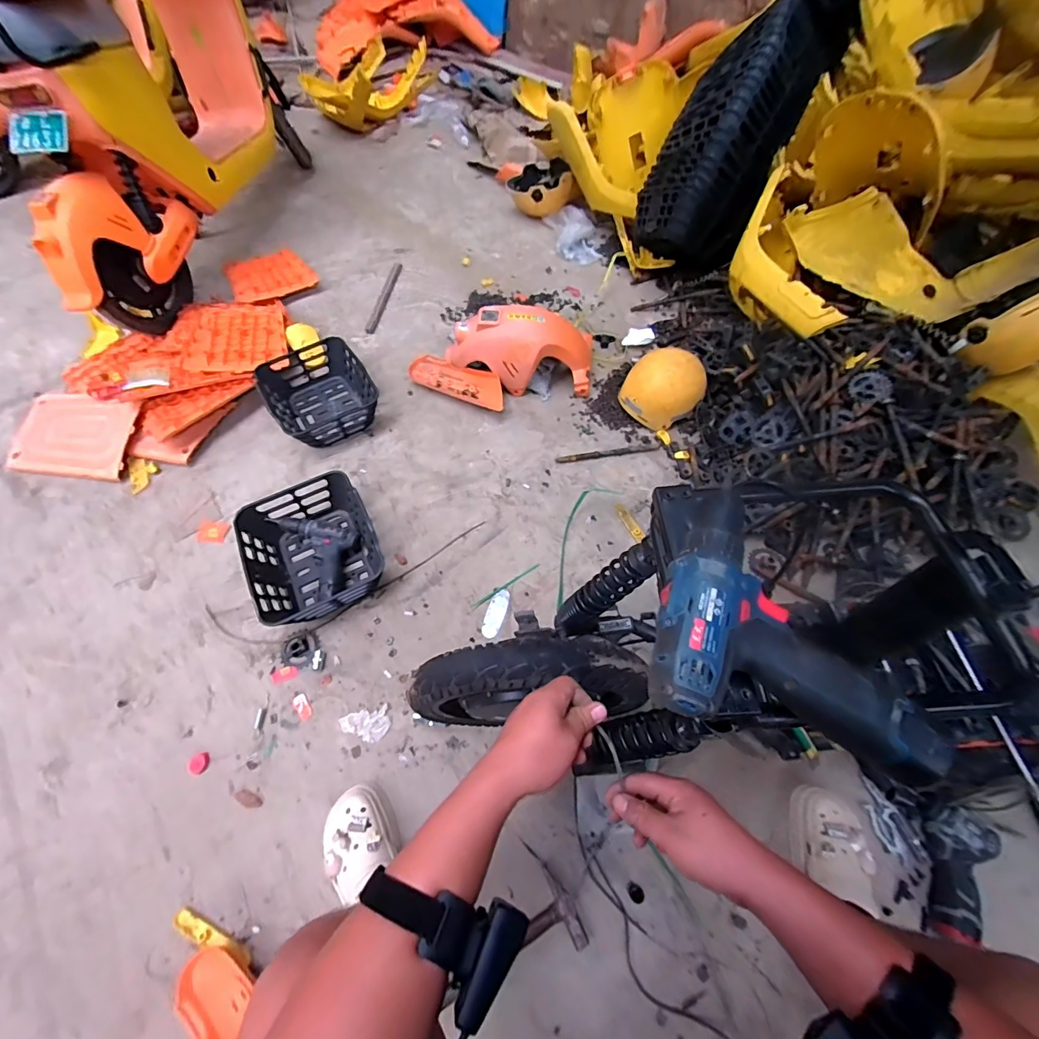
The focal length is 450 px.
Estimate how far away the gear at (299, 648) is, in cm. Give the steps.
Endpoints: (281, 651), (322, 651)
Actual span: about 9.4 cm
Span in pixels = 322 - 281 = 41 px
Distance = focal length * actual span / span in pixels = 450 * 9.4 / 41 = 103.2 cm
